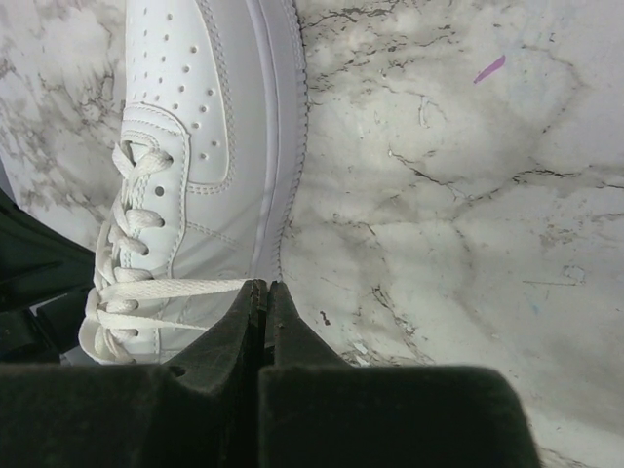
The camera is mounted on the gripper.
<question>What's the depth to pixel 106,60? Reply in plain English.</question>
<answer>The camera is separated from pixel 106,60 by 0.299 m.</answer>
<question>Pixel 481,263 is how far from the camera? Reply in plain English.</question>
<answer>The camera depth at pixel 481,263 is 0.175 m.</answer>
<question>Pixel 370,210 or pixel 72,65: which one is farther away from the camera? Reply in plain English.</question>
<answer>From the camera's viewpoint, the farther of pixel 370,210 and pixel 72,65 is pixel 72,65.</answer>
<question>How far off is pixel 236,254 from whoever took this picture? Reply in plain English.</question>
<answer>From the viewpoint of this photo, pixel 236,254 is 0.203 m away.</answer>
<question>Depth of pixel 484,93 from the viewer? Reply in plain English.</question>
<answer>Pixel 484,93 is at a depth of 0.151 m.</answer>
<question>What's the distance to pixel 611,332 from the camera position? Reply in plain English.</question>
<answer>The range from the camera to pixel 611,332 is 0.153 m.</answer>
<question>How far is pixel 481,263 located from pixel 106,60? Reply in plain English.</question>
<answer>The distance from pixel 481,263 to pixel 106,60 is 0.287 m.</answer>
